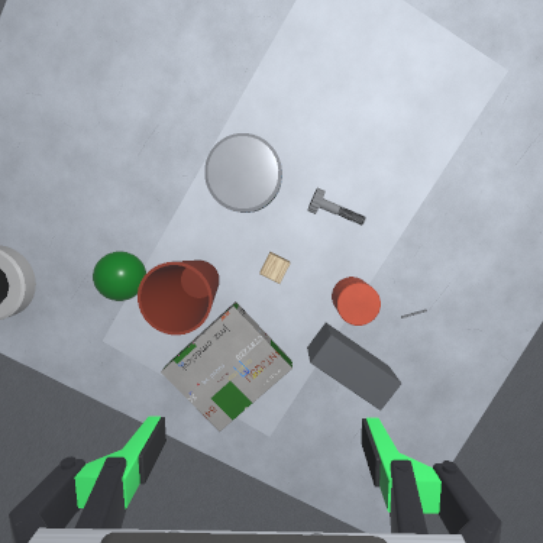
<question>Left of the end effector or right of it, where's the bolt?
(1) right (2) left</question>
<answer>(1) right</answer>
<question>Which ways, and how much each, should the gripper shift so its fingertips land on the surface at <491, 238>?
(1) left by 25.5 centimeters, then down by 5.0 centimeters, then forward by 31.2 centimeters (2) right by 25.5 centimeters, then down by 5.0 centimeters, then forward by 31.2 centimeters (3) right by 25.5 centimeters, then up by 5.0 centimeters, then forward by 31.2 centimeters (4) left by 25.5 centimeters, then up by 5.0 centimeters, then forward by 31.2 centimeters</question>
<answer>(3) right by 25.5 centimeters, then up by 5.0 centimeters, then forward by 31.2 centimeters</answer>
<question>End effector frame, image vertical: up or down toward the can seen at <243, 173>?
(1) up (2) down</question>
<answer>(1) up</answer>
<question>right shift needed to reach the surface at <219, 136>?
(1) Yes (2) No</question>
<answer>(2) No</answer>
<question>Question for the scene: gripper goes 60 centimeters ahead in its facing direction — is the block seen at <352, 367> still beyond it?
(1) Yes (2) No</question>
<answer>(2) No</answer>
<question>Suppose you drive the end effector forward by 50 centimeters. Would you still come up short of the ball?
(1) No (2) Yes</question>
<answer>(1) No</answer>
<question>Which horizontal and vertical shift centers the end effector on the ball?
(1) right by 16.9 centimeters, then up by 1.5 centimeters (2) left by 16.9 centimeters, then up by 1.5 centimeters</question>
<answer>(2) left by 16.9 centimeters, then up by 1.5 centimeters</answer>
